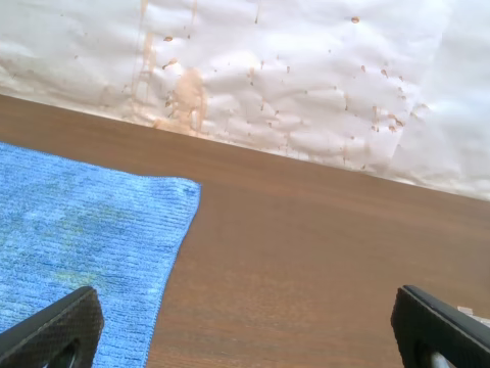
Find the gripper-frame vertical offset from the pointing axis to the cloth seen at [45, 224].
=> down: 4.6 in
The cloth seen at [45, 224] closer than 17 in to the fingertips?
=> yes
